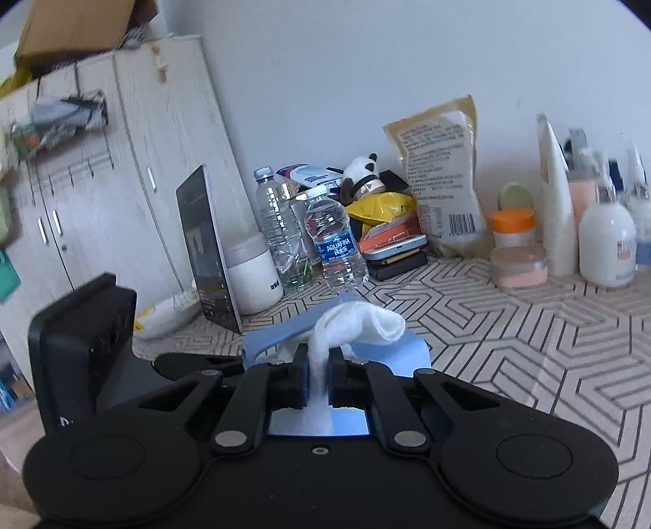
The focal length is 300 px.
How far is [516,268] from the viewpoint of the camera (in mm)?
287

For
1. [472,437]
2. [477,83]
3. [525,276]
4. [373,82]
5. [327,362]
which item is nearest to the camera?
[472,437]

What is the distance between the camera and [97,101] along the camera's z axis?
0.64 metres

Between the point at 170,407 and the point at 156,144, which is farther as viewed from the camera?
the point at 156,144

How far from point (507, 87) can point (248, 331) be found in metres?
0.57

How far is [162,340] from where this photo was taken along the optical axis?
0.51 m

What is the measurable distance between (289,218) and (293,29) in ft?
1.92

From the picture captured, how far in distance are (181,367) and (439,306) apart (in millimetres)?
268

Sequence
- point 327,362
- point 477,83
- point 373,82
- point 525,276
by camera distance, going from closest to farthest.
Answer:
point 327,362 → point 525,276 → point 477,83 → point 373,82

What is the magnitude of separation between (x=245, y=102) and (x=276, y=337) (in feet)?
3.32

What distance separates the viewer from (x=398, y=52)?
0.46 metres

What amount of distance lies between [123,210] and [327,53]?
795 mm

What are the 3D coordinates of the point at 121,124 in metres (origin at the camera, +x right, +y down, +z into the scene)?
(-0.702, -0.556, 0.779)

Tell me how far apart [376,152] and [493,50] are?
0.35 metres

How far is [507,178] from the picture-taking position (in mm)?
411

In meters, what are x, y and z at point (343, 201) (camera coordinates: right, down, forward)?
(0.040, -0.153, 0.554)

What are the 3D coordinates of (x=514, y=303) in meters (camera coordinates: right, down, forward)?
(0.201, 0.021, 0.270)

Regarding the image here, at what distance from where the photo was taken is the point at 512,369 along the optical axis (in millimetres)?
195

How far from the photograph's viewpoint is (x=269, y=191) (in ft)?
1.61

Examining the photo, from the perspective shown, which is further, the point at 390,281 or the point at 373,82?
the point at 373,82

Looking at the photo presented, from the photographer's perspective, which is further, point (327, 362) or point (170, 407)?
point (327, 362)

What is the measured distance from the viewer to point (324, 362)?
0.12m

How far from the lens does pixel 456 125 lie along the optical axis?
340mm
